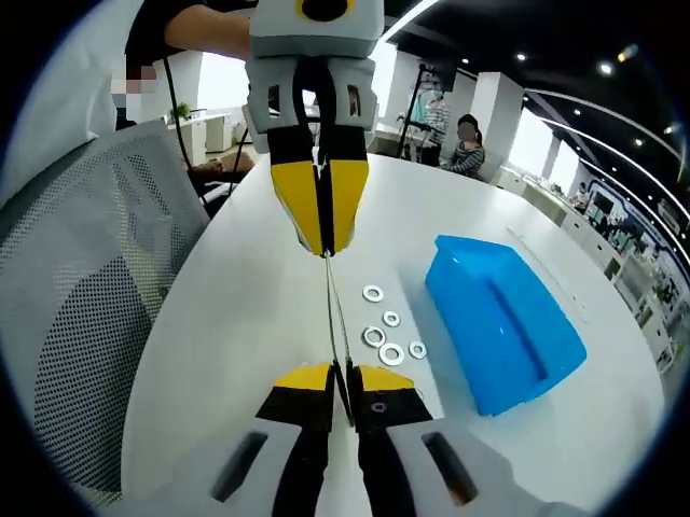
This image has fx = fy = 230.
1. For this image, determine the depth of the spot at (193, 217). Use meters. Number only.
0.233
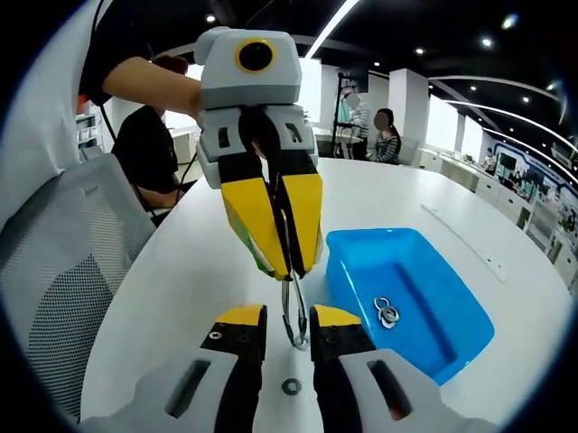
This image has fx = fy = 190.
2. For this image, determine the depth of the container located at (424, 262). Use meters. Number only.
0.173
